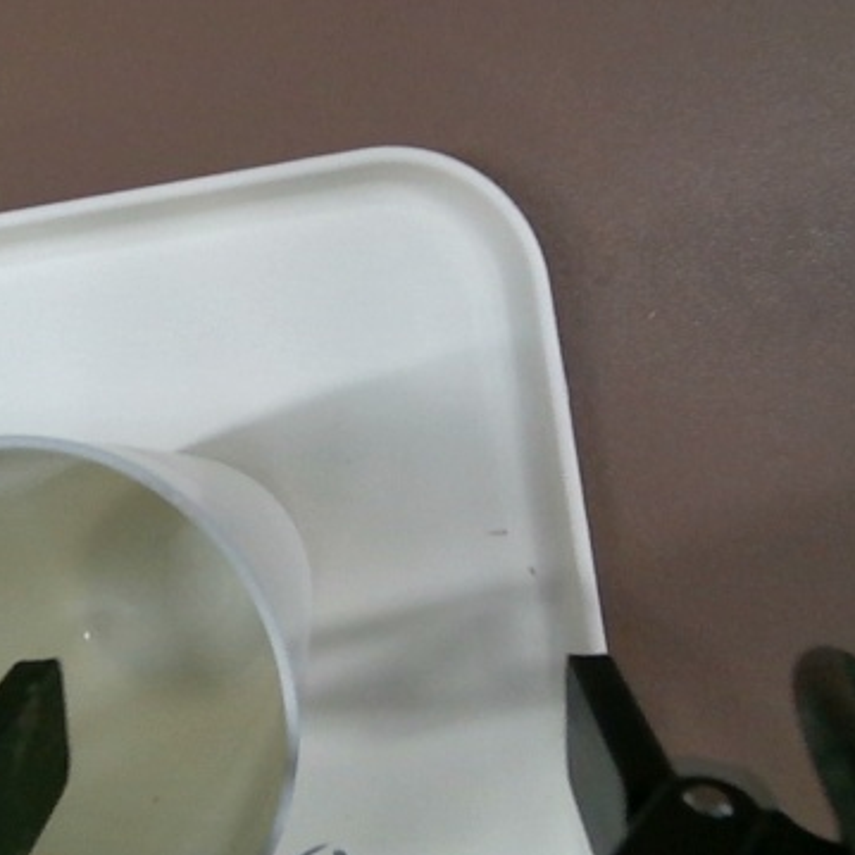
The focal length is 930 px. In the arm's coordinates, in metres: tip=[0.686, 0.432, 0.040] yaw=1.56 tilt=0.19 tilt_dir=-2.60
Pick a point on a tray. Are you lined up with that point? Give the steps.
Tray: at (329, 325)
Where the gripper would land: (314, 677)
Error right in the image ~ -0.002 m
Error up in the image ~ 0.066 m
Image right, in the arm's axes = (cos(yaw), sin(yaw)) = (cos(1.56), sin(1.56)) = (0.011, 1.000)
Image up, in the arm's axes = (-sin(yaw), cos(yaw)) = (-1.000, 0.011)
Move = error right * image right + error up * image up = -0.002 * (0.011, 1.000) + 0.066 * (-1.000, 0.011) = (-0.066, -0.001) m
New position = tip + move = (0.686, 0.432) + (-0.066, -0.001) = (0.620, 0.431) m
Distance to move = sqrt((-0.066)**2 + (-0.001)**2) = 0.066 m
Lined up (within 0.02 m)? 0.066 >= 0.02, so no
